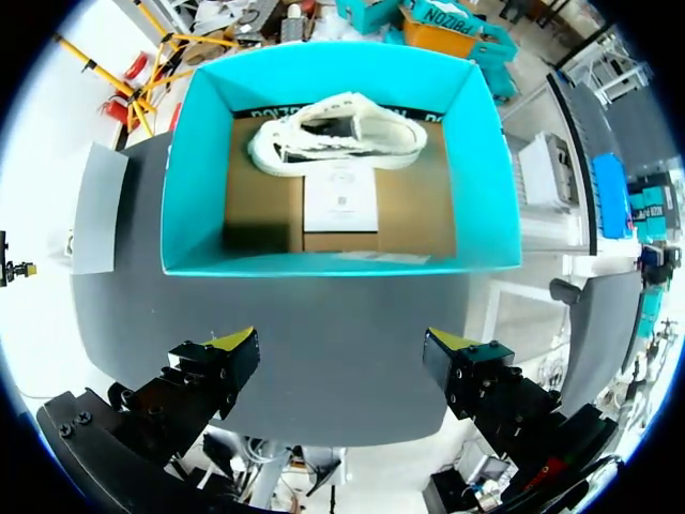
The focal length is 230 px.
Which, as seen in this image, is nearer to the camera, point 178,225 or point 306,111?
point 178,225

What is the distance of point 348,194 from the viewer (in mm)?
349

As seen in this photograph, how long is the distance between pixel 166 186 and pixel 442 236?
39.6cm

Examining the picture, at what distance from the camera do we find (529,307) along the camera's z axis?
1.111 meters

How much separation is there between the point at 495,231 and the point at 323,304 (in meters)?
0.273

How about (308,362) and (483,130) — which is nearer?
(483,130)

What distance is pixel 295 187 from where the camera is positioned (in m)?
0.346

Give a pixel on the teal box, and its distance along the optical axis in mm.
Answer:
(193, 182), 241 mm

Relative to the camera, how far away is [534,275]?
102.8 cm

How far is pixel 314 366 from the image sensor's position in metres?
0.352

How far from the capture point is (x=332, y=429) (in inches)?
13.97

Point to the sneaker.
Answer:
(337, 134)

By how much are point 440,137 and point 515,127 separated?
136.4 cm

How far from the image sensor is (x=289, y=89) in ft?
0.897

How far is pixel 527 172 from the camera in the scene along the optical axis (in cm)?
95.6

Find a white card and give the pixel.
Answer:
[340,201]

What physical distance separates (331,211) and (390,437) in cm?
47.2

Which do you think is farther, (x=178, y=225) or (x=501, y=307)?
(x=501, y=307)

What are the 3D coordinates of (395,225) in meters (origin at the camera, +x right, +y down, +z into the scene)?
(0.081, -0.045, 0.349)

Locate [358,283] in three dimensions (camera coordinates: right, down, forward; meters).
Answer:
(0.022, 0.046, 0.352)
